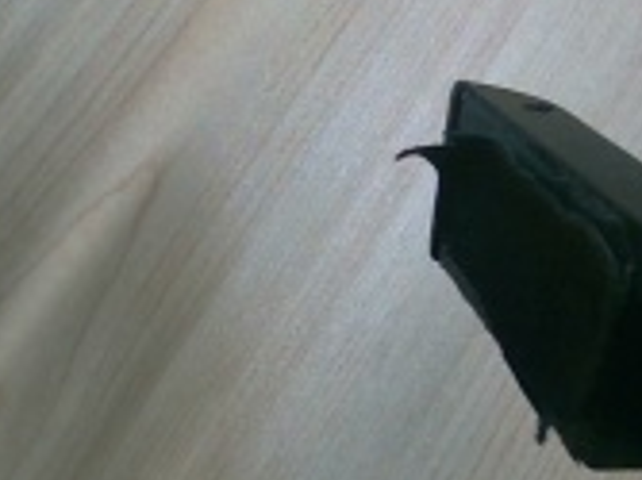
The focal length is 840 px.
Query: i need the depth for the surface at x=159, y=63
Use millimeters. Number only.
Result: 151
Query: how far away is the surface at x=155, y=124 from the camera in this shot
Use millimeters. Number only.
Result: 150
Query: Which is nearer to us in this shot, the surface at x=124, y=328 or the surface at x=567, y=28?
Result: surface at x=124, y=328
